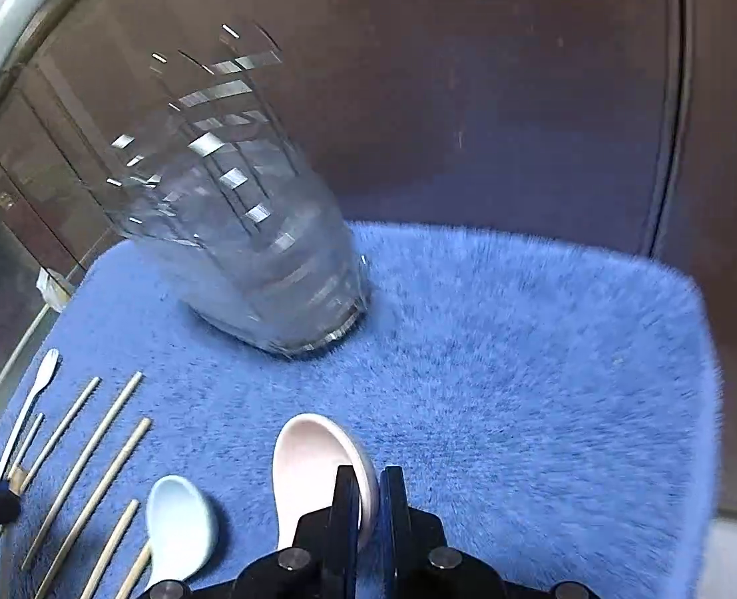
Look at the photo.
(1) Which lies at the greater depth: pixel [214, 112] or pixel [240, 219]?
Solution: That would be pixel [240, 219].
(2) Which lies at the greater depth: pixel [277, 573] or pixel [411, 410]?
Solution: That would be pixel [411, 410].
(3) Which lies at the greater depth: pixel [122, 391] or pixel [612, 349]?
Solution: That would be pixel [122, 391].
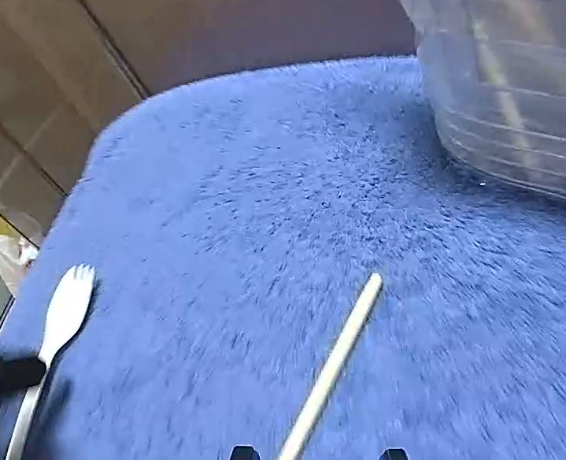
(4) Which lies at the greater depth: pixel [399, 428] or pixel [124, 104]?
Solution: That would be pixel [124, 104].
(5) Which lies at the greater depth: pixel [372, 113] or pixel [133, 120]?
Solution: That would be pixel [133, 120].
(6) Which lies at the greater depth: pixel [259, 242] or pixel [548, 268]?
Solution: That would be pixel [259, 242].
